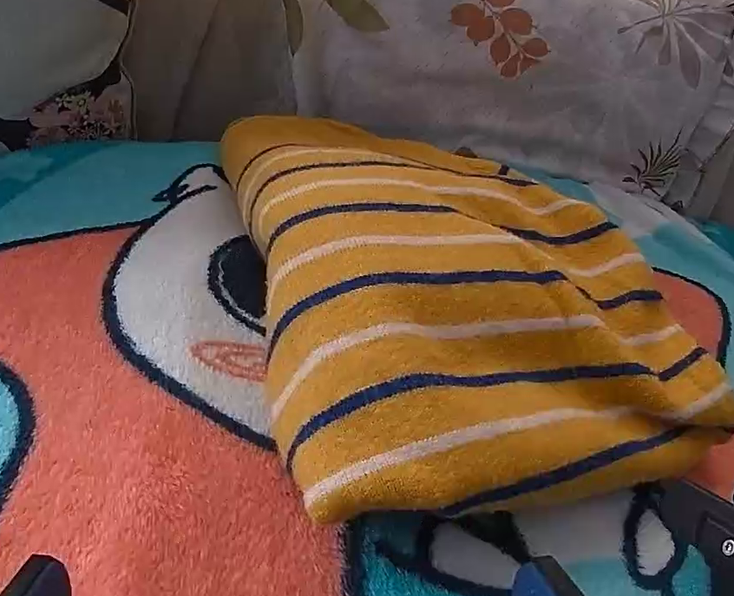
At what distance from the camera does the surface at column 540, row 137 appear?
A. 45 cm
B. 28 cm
A
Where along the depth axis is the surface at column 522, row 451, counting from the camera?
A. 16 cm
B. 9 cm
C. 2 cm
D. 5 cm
A
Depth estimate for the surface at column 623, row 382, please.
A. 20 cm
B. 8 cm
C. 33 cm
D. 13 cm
A
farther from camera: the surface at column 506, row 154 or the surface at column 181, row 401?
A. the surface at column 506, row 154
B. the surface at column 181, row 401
A
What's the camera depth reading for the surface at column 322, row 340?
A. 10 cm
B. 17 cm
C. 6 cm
B
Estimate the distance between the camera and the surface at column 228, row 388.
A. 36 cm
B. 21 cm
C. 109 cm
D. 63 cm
B
